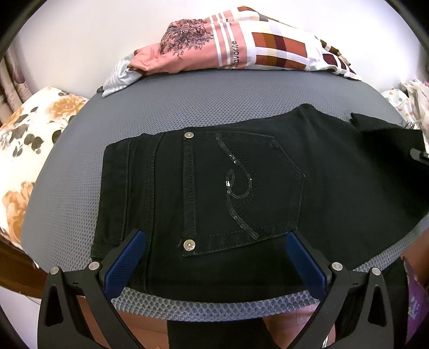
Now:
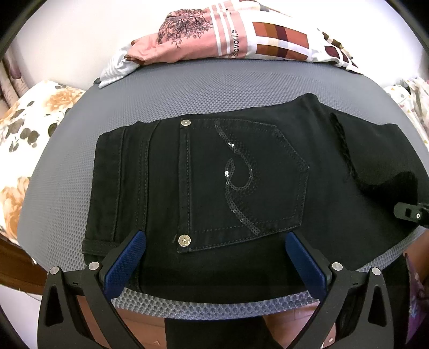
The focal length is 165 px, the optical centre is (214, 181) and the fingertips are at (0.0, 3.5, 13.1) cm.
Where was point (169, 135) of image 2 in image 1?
[173, 147]
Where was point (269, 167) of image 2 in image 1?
[267, 176]
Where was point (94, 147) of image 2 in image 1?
[100, 156]
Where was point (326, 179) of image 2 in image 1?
[321, 186]
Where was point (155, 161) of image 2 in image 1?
[160, 172]
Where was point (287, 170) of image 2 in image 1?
[284, 179]
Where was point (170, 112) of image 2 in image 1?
[173, 124]
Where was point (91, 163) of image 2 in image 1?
[96, 172]
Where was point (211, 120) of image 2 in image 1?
[213, 132]
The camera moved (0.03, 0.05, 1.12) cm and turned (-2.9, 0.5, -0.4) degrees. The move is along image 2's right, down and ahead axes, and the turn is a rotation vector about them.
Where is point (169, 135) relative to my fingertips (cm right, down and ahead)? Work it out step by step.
In image 1: (173, 147)
Lens distortion: small
Without the rotation = (173, 147) rotated by (2.9, -0.5, 0.4) degrees = (171, 138)
Disparity in y = 138 - 135 = 3 px, too small to triangulate
Estimated depth ≈ 14.9 cm
Right of the camera ≈ -4.3 cm
Down from the camera ≈ -4.3 cm
From the fingertips = (right, down, depth) - fingertips = (-4.3, -4.3, 14.9) - (0.0, 3.5, 13.1) = (-4.3, -7.8, 1.8) cm
Between the fingers? no
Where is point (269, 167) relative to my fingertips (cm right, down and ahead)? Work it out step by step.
In image 1: (267, 176)
Lens distortion: small
Without the rotation = (267, 176) rotated by (2.9, -0.5, 0.4) degrees = (266, 168)
Disparity in x = 266 - 269 = -3 px, too small to triangulate
Estimated depth ≈ 14.6 cm
Right of the camera ≈ 5.1 cm
Down from the camera ≈ -1.3 cm
From the fingertips = (right, down, depth) - fingertips = (5.1, -1.3, 14.6) - (0.0, 3.5, 13.1) = (5.1, -4.8, 1.5) cm
Between the fingers? no
